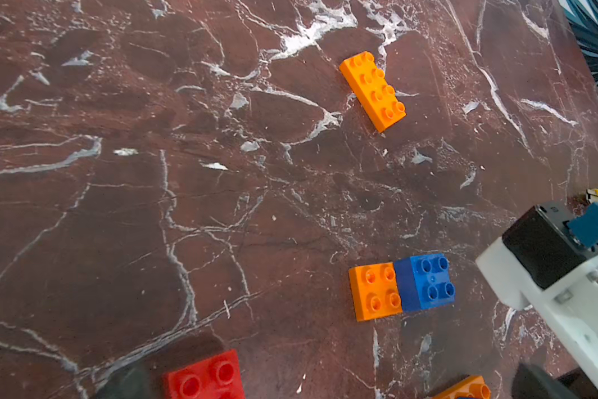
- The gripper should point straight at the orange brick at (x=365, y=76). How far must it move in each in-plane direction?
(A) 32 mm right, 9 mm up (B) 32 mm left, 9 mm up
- A
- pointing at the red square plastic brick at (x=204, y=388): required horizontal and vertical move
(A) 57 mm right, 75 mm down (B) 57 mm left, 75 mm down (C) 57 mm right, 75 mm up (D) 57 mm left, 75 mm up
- B
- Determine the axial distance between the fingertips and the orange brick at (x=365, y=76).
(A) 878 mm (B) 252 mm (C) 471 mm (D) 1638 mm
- B
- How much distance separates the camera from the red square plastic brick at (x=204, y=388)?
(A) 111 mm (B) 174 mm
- B
